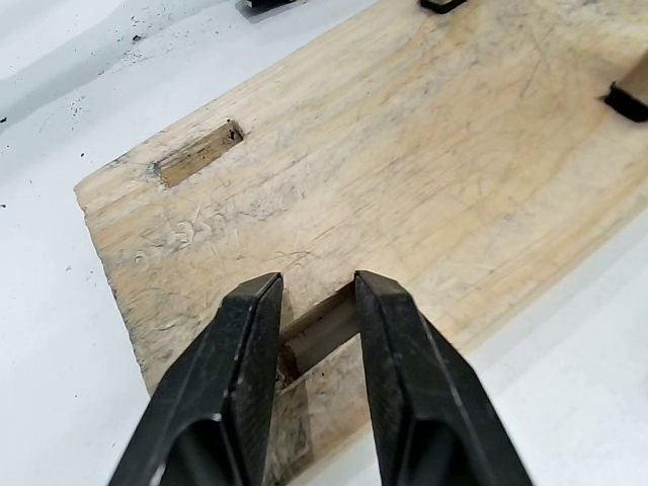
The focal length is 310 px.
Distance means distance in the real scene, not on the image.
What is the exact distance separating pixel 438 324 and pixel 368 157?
2.75 inches

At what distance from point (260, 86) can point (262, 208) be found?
0.228 feet

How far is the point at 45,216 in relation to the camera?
169 mm

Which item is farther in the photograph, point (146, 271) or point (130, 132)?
point (130, 132)

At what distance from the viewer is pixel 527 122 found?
12.1 centimetres

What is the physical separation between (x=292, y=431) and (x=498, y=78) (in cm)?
15.7

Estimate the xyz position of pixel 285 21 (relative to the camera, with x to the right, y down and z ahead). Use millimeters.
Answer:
(-25, -161, 207)

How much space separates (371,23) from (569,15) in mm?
90

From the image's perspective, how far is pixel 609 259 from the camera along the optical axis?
108 millimetres

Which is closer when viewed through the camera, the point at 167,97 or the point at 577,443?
the point at 577,443

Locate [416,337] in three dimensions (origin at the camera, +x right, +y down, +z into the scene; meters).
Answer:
(0.020, 0.016, 0.066)

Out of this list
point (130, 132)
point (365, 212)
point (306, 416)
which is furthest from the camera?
point (130, 132)

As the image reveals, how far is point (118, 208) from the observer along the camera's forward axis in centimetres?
13.2

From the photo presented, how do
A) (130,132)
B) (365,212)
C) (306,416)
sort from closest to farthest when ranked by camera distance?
(306,416)
(365,212)
(130,132)

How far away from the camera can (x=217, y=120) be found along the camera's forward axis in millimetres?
146

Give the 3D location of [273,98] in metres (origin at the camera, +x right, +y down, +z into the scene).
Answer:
(-0.022, -0.076, 0.145)

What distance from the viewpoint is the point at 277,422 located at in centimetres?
9.1

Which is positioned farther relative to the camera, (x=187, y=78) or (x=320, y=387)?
(x=187, y=78)

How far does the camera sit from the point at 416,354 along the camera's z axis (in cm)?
6.3

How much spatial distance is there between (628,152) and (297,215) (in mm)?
124

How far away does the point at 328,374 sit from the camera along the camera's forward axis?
0.095 metres

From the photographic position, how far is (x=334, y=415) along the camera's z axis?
9.0cm

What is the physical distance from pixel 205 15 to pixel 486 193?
9.68 inches
